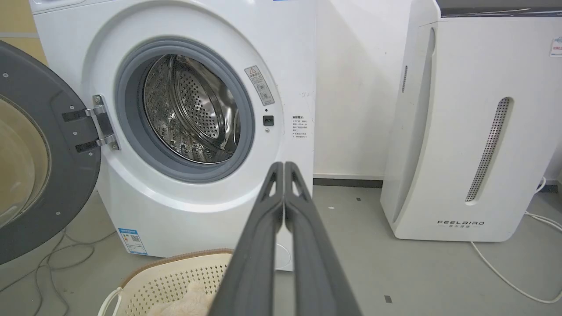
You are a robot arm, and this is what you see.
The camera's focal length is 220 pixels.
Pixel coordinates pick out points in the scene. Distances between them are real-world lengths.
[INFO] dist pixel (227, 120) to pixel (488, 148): 839 millimeters
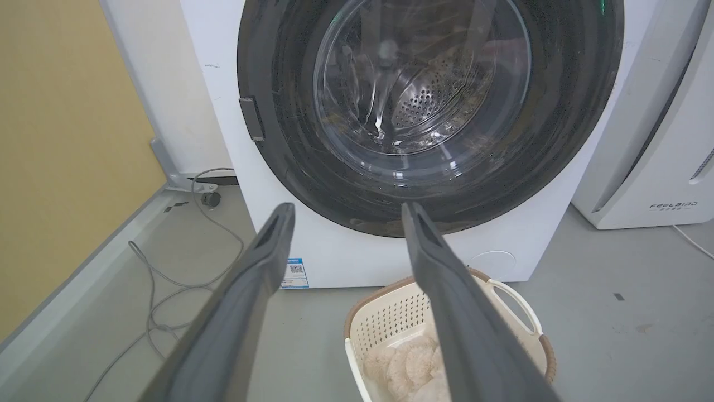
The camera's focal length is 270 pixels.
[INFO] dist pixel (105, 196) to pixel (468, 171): 993 millimeters
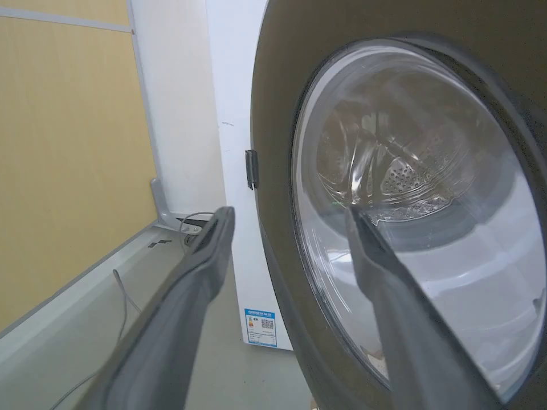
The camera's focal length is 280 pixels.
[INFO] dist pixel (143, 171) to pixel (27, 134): 400 millimeters
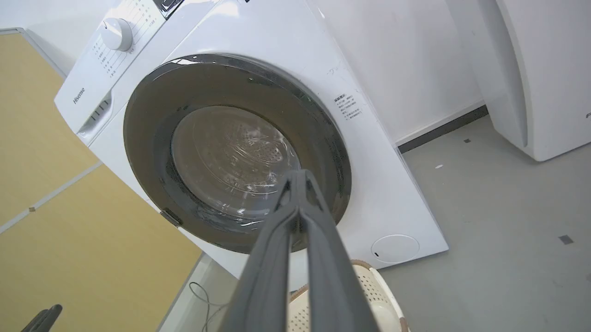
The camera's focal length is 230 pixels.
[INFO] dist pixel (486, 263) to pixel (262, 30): 669 millimeters
